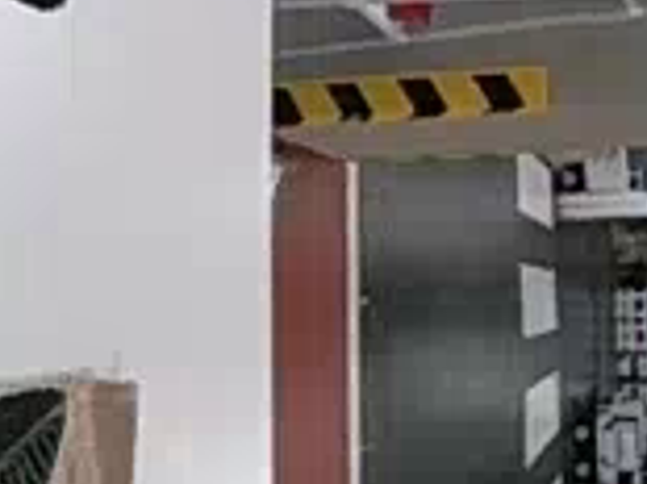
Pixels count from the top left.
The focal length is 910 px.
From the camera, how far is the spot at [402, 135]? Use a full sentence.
The spot at [402, 135] sits 246.4cm from the camera.
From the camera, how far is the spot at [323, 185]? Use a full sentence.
The spot at [323, 185] sits 299.7cm from the camera.
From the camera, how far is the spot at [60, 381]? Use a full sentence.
The spot at [60, 381] sits 40.3cm from the camera.
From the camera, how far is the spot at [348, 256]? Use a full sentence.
The spot at [348, 256] sits 317.5cm from the camera.
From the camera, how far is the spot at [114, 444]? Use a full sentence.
The spot at [114, 444] sits 41.9cm from the camera.
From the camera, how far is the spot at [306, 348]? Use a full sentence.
The spot at [306, 348] sits 283.0cm from the camera.
